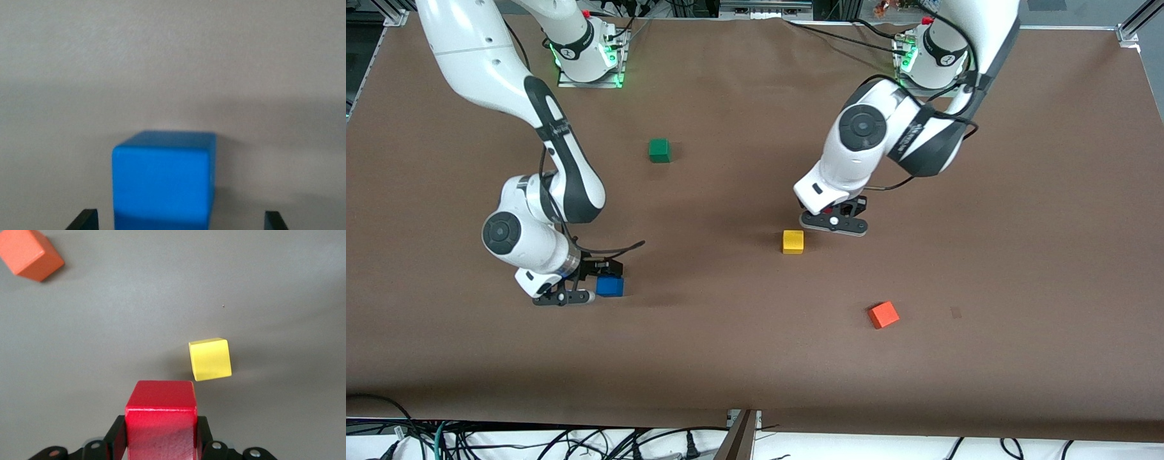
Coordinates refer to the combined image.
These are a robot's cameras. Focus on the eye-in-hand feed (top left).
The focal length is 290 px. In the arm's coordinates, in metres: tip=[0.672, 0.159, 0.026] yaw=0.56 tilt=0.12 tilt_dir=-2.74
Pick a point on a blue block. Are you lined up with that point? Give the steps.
Blue block: at (162, 184)
Spot straight below the gripper: (184, 218)
Gap right in the image: about -0.006 m
Gap up in the image: about 0.028 m
Image right, in the arm's axes = (cos(yaw), sin(yaw)) = (cos(0.56), sin(0.56)) = (0.847, 0.531)
Image up, in the arm's axes = (-sin(yaw), cos(yaw)) = (-0.531, 0.847)
Move = gap right * image right + gap up * image up = -0.006 * (0.847, 0.531) + 0.028 * (-0.531, 0.847) = (-0.020, 0.021) m
Target = tip + move = (0.672, 0.159) + (-0.020, 0.021) = (0.652, 0.180) m
Distance to move = sqrt((-0.020)^2 + 0.021^2) = 0.029 m
Lined up (within 0.02 m)? 0.029 >= 0.02, so no
